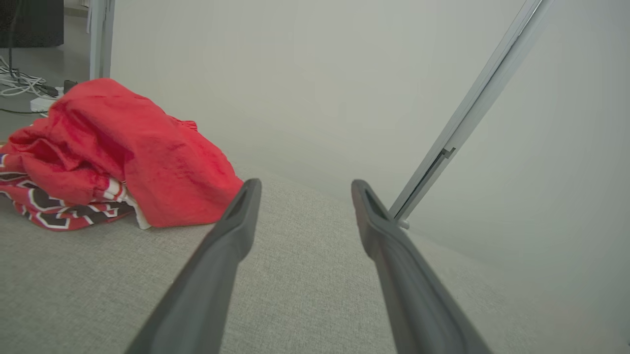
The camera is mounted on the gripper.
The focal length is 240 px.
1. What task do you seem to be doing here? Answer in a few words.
Possibly picking up cloth from the floor.
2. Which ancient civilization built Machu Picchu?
Machu Picchu was built by the Inca, in the 15th century, so it is not truly ancient.
3. Tell me the distance from the viewpoint to the garment at x=123, y=157.
approx. 216 millimetres
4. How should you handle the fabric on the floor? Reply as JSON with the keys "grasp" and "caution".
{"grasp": "pinch a raised fold between both fingers and lift slowly", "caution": "keep the cloth from snagging on the nearby cables or metal frame"}
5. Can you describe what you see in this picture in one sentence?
A two-fingered gripper points at a grey carpeted floor where a crumpled pile of red and patterned fabric lies beside pale panels with metal frames, with some cables in the background.
6. Range to the surface at x=278, y=291?
approx. 245 millimetres
